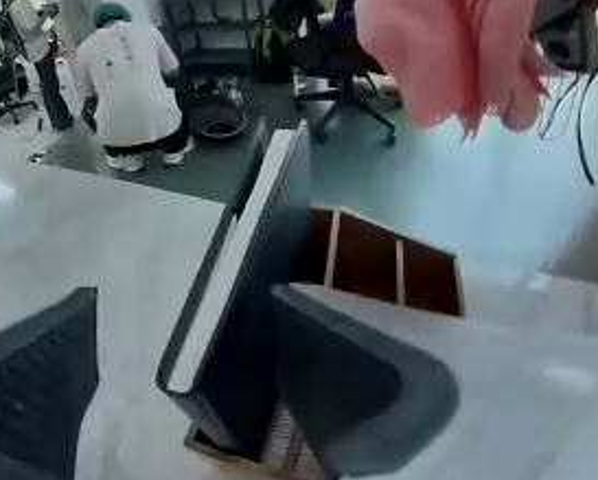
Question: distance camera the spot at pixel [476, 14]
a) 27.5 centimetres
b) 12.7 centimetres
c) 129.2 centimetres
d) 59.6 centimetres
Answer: b

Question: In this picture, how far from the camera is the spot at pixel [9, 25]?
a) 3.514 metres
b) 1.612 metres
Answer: b

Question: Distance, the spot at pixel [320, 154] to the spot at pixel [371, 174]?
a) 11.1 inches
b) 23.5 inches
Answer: a

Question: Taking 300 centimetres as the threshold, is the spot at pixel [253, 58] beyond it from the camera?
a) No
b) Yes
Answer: a

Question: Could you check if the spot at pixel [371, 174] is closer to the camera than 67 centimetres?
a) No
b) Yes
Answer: a

